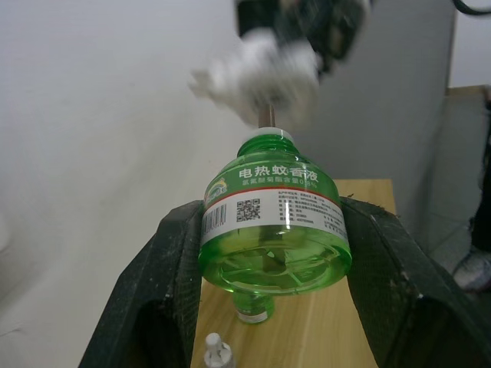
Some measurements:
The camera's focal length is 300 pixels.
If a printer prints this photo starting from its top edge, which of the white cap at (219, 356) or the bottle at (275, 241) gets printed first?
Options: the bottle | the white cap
the bottle
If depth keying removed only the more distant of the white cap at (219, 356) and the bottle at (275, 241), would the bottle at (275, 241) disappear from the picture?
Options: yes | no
no
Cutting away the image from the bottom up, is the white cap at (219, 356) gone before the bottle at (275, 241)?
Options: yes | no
yes
